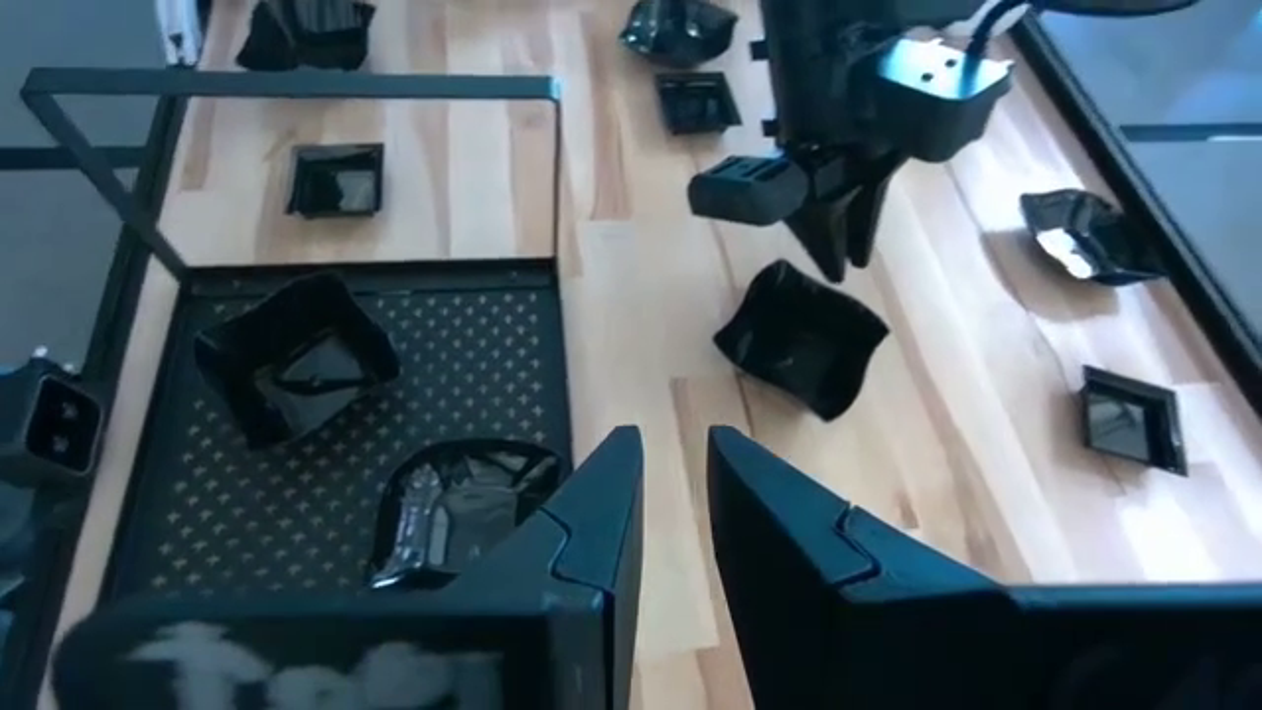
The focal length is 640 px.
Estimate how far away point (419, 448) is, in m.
0.36
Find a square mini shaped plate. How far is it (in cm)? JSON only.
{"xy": [1132, 430], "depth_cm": 41.5}
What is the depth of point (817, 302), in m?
0.41
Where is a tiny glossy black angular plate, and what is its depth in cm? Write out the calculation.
Pixel: (336, 190)
Edge pixels: (292, 181), (381, 181)
Size in the image = 381 - 292 = 89 px
Actual size ~ 5.8 cm
Distance from the camera = focal length * actual size / size in the image = 640 * 5.8 / 89 = 41.7 cm
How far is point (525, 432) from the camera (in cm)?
37.5
